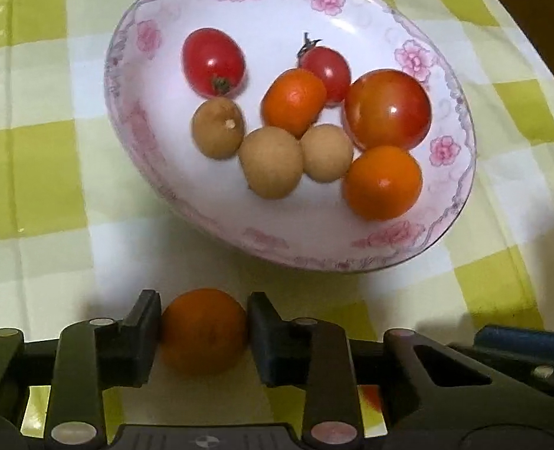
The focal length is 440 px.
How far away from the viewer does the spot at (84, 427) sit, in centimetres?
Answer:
Approx. 6.0 centimeters
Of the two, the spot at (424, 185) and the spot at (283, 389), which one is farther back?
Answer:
The spot at (424, 185)
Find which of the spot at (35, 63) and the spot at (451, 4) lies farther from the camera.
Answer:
The spot at (451, 4)
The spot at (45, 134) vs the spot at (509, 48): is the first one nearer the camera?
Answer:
Yes
